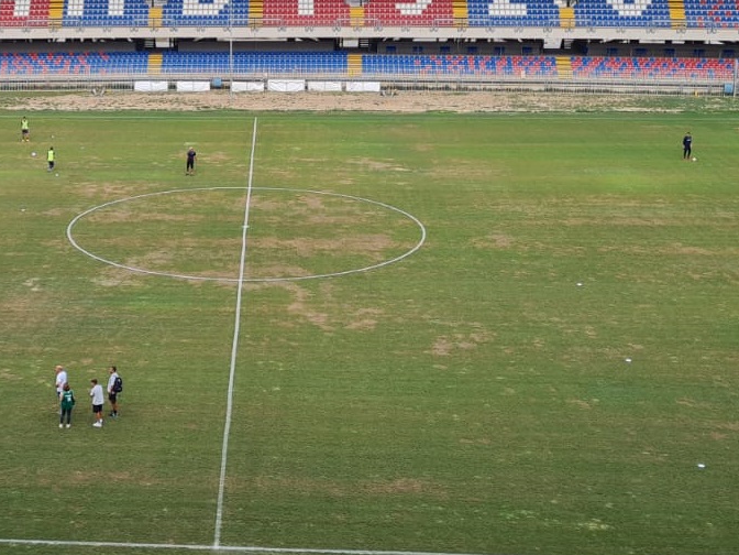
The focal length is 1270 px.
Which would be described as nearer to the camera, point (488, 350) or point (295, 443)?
point (295, 443)

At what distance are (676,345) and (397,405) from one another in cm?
889

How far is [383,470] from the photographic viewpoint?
27.1 m

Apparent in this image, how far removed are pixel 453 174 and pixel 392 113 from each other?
1646 centimetres

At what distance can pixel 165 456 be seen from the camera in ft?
89.9

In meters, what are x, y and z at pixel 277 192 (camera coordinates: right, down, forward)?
(-3.69, -3.43, 51.21)

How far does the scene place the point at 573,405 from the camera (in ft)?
102

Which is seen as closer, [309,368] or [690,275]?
[309,368]

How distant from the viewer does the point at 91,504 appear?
25114mm

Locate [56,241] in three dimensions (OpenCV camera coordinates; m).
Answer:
(-10.78, -1.24, 43.08)

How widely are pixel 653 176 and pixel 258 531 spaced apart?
35857 mm

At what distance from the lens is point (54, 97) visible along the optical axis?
74733mm

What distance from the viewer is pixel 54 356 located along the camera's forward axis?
32484 mm

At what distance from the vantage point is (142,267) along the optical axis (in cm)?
4054

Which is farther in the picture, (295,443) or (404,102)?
(404,102)

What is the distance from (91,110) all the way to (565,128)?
25.6m

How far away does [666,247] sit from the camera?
1771 inches

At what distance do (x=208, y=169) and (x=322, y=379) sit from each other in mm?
25350

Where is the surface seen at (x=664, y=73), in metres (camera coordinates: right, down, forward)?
(17.69, -12.44, 81.16)

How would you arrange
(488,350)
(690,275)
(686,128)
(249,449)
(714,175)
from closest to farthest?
(249,449) → (488,350) → (690,275) → (714,175) → (686,128)

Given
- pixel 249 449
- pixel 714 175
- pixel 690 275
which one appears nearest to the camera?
pixel 249 449

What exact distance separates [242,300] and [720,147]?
33034 millimetres

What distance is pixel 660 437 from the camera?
29.4 m
